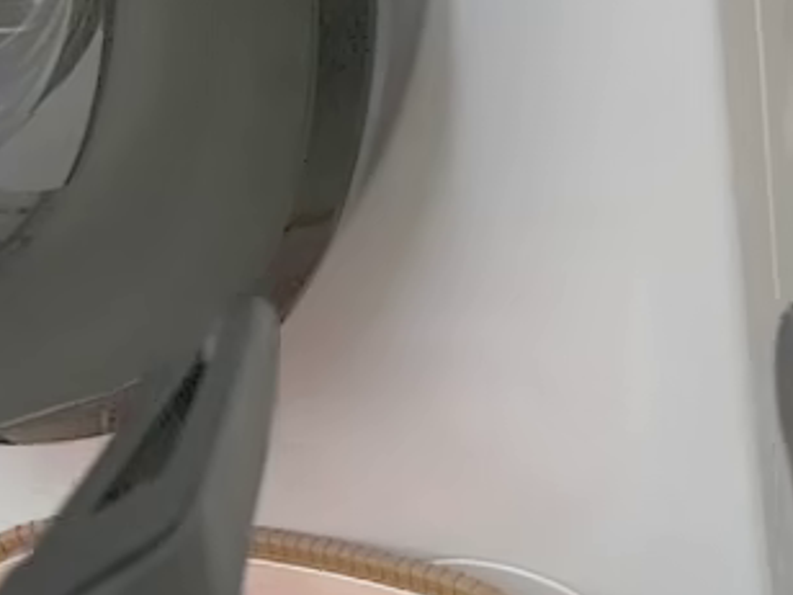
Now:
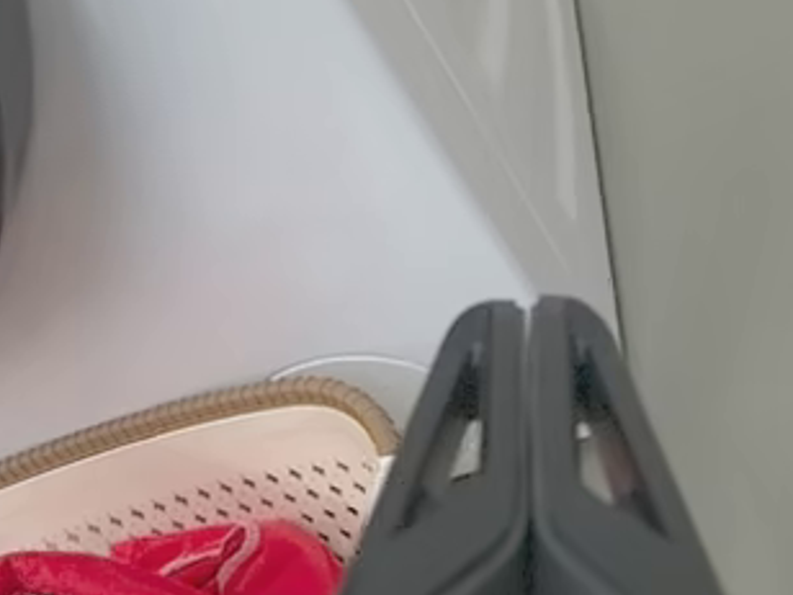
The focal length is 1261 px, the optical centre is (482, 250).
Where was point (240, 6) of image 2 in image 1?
[621, 207]
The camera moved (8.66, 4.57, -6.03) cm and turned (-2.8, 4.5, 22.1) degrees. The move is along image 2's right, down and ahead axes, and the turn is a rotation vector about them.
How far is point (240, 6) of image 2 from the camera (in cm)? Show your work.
In image 1: (621, 207)
Lens distortion: small
With the camera's turn undone = (621, 207) rotated by (2.8, -4.5, -22.1) degrees = (486, 117)
Disparity in x = 486 - 240 = 246 px
Pixels from centre = 486 - 482 = 4 px
Depth = (focal length * move right - pixels from centre * move ahead) / disparity = (1261 * 8.66 - 4 * (-6.03)) / 246 = (10920.26 - (-24.12)) / 246 = 10944.38 / 246 = 44.5 cm
